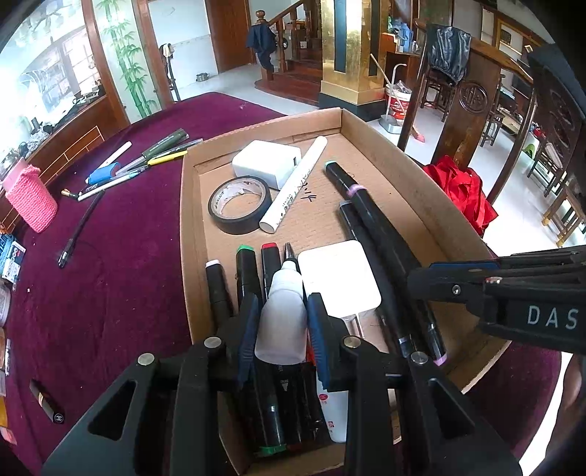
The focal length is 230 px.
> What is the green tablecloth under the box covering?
The tablecloth is dark purple, not green, and it covers the table the box sits on.
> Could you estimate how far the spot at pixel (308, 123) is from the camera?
Approximately 247 millimeters.
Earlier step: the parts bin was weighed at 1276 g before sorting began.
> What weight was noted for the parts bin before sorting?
1276 g
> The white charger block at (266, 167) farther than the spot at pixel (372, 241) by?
50 millimeters.
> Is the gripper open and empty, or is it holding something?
The gripper is closed around a small white bottle with a pointed tip.
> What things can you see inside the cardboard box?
The box holds a roll of black tape, several markers and pens, white blocky items, long black objects and a white bottle.
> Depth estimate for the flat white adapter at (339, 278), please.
134 millimeters.
